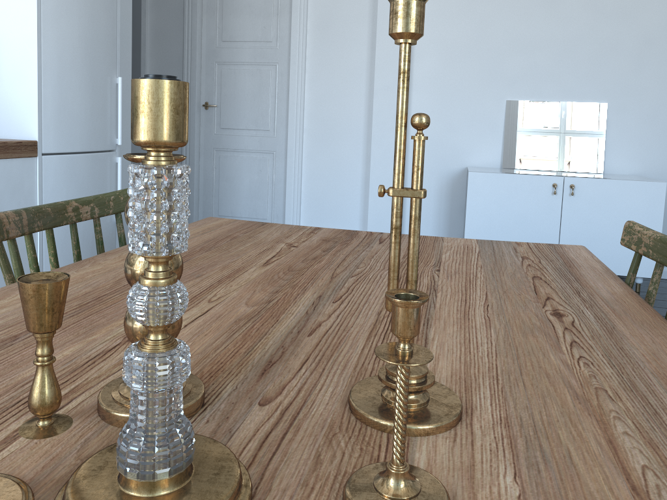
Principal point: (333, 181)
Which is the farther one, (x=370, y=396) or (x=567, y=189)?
(x=567, y=189)

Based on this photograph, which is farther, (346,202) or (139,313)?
(346,202)

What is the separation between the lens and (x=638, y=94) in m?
4.06

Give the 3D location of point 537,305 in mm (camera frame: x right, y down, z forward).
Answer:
(333, 201, 935)

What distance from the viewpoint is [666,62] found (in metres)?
4.01

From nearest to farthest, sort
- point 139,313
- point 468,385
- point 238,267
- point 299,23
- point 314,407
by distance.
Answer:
point 139,313 < point 314,407 < point 468,385 < point 238,267 < point 299,23

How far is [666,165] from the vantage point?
13.3 ft

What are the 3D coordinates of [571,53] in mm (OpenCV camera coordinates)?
(1714, -922, 4130)

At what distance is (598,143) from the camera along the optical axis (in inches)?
162

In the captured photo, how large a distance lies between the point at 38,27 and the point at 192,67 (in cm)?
225

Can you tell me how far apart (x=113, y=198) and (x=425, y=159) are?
3.33m

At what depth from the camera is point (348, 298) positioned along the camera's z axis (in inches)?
36.9

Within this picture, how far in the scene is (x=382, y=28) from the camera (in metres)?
4.21

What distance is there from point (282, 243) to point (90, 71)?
196 cm

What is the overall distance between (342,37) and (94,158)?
2265 millimetres

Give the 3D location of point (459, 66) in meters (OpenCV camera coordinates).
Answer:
(0.95, -0.86, 4.31)

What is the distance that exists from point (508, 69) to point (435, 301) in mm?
3632

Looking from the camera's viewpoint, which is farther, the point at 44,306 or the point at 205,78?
the point at 205,78

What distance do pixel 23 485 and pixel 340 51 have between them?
4258 mm

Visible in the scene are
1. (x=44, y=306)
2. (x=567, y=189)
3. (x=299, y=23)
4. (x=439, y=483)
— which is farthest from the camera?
(x=299, y=23)

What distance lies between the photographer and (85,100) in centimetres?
280

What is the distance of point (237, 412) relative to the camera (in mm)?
554

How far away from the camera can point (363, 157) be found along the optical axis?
4.52 metres
